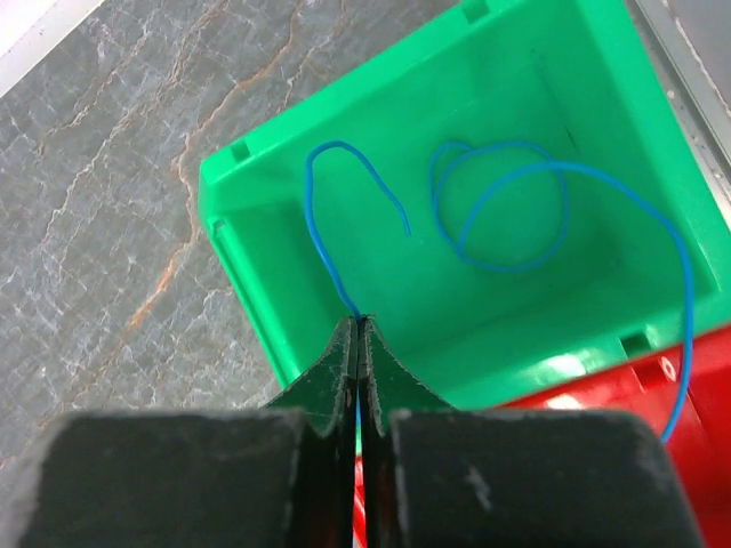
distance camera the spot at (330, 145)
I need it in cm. 17.1 cm
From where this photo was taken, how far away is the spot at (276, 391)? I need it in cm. 25.5 cm
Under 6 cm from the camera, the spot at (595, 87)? no
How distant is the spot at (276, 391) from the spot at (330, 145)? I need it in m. 0.147 m
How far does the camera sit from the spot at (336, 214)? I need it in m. 0.232 m
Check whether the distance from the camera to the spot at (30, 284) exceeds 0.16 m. yes
